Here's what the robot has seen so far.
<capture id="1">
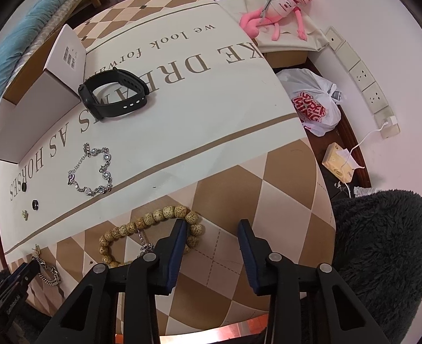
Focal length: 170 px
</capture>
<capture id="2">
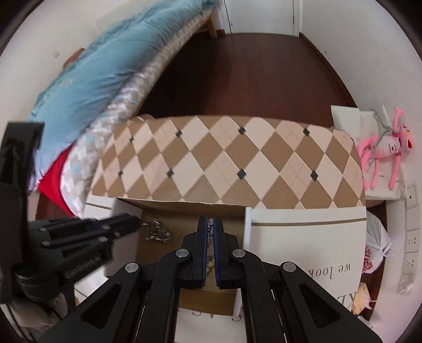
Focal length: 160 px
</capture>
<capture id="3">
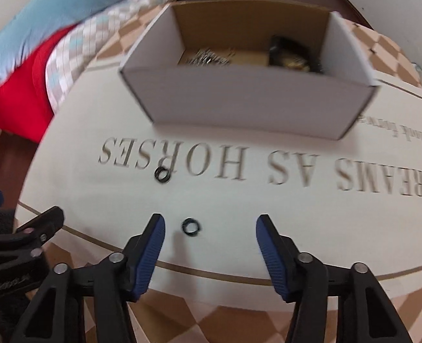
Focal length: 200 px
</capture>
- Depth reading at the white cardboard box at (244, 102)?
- approx. 5.4 inches
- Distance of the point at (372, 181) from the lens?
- approx. 5.3 inches
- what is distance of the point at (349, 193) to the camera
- approx. 5.4 inches
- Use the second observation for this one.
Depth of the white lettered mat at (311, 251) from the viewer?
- approx. 7.3 inches
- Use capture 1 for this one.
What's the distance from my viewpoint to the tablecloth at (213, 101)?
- approx. 5.7 inches
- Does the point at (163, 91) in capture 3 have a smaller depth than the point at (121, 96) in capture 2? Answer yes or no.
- yes
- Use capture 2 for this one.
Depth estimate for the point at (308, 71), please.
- approx. 36.5 inches
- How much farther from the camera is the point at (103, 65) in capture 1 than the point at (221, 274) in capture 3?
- 1.1 inches
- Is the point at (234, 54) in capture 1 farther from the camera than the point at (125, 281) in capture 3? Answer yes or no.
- yes
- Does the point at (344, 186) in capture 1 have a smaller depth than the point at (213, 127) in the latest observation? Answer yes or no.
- no
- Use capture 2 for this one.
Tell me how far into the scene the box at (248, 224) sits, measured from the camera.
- approx. 6.1 inches
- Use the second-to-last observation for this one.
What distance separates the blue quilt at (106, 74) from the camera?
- approx. 13.0 inches
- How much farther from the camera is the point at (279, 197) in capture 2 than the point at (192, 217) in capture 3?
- 3.1 inches
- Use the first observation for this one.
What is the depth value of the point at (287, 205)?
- approx. 5.1 inches
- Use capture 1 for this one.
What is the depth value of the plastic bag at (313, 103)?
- approx. 16.7 inches
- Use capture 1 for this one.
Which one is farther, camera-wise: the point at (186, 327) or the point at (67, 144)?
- the point at (67, 144)
